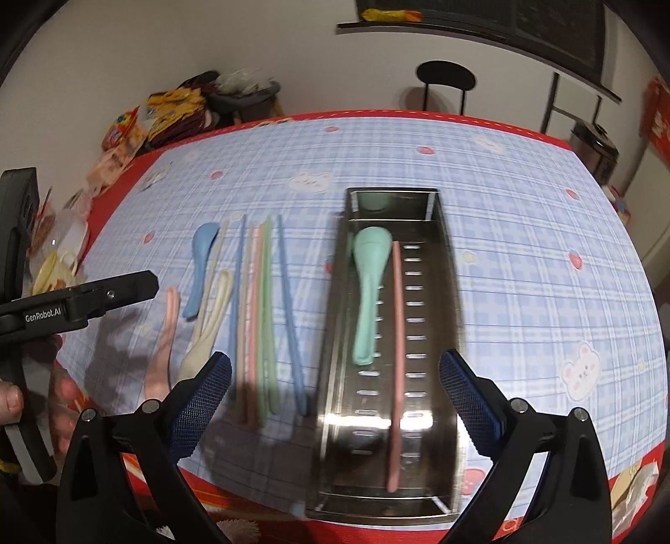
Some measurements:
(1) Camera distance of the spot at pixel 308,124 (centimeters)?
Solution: The spot at pixel 308,124 has a depth from the camera of 45.4 centimeters.
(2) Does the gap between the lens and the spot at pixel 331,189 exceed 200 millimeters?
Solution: Yes
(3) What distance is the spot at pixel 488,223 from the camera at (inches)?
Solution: Seen from the camera, the spot at pixel 488,223 lies at a depth of 10.2 inches.
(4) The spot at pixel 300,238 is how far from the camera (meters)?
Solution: Along the camera's viewing axis, the spot at pixel 300,238 is 0.282 meters out.
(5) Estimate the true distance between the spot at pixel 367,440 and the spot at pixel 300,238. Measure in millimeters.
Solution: The distance separating the spot at pixel 367,440 and the spot at pixel 300,238 is roughly 212 millimeters.
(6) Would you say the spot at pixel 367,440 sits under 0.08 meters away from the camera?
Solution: No
